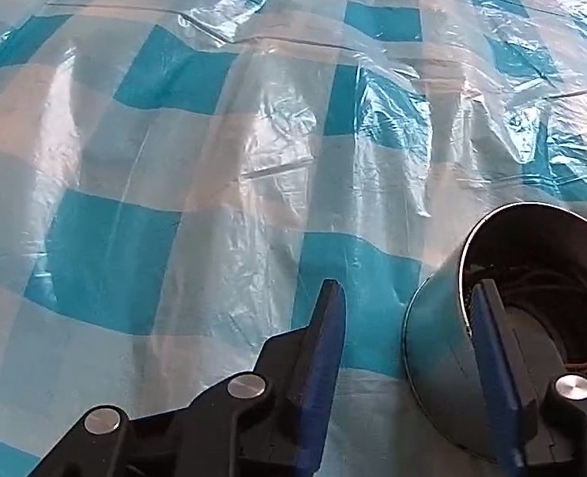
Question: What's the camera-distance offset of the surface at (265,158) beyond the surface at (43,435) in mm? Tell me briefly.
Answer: 71 mm behind.

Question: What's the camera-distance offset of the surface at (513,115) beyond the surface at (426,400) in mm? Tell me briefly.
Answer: 98 mm behind.

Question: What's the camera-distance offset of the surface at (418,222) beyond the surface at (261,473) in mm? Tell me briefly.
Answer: 139 mm behind.

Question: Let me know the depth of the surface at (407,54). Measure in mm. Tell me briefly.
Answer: Close to 289 mm.

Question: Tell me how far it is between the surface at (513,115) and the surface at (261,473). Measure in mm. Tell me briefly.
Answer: Around 263 mm.

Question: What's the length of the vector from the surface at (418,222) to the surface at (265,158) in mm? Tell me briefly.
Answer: Roughly 75 mm.

